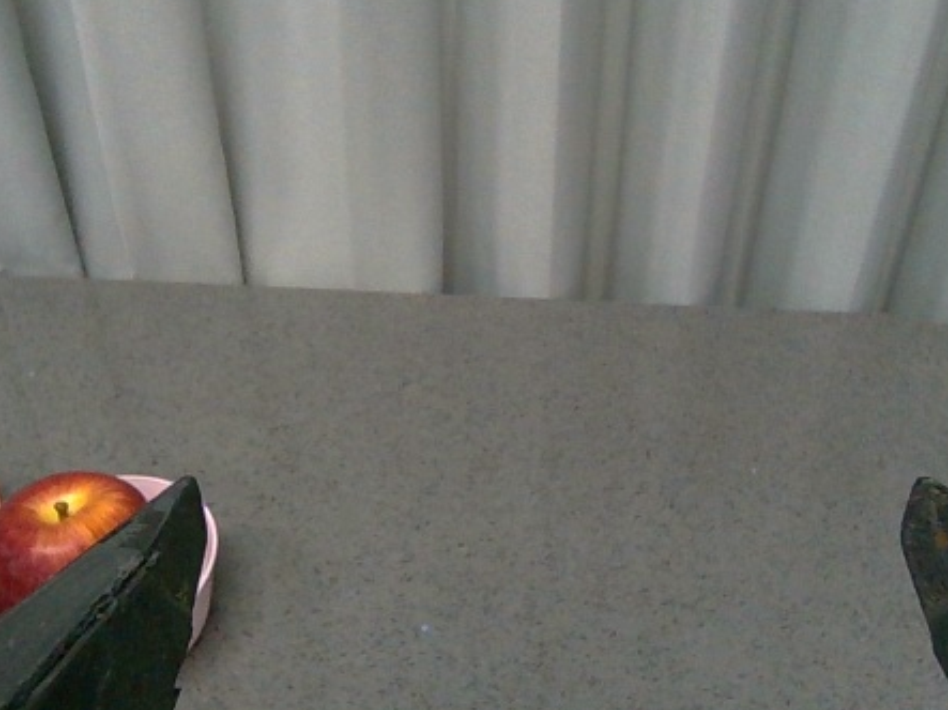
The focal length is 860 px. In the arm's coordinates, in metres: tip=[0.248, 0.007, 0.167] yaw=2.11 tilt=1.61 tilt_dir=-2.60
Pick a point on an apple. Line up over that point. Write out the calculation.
Apple: at (65, 512)
Spot straight below the gripper: below the picture
Error right in the picture ≈ -0.189 m
Error up in the picture ≈ 0.210 m
Picture right, in the arm's axes = (cos(yaw), sin(yaw)) = (cos(2.11), sin(2.11)) = (-0.513, 0.858)
Picture up, in the arm's axes = (-sin(yaw), cos(yaw)) = (-0.858, -0.513)
Move = error right · picture right + error up · picture up = -0.189 · (-0.513, 0.858) + 0.210 · (-0.858, -0.513) = (-0.083, -0.270) m
Target = tip + move = (0.248, 0.007) + (-0.083, -0.270) = (0.165, -0.263) m
Distance to move = √((-0.083)² + (-0.270)²) = 0.282 m
Lined up before the move (within 0.02 m)? 0.282 ≥ 0.02, so no
